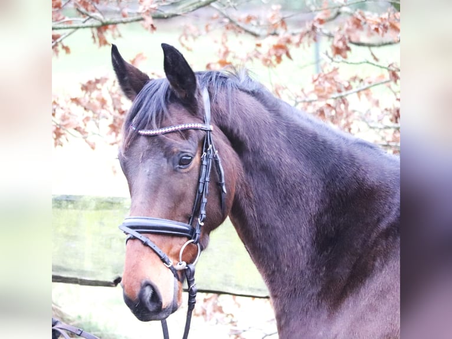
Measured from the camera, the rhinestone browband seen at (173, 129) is 71.6 in away.
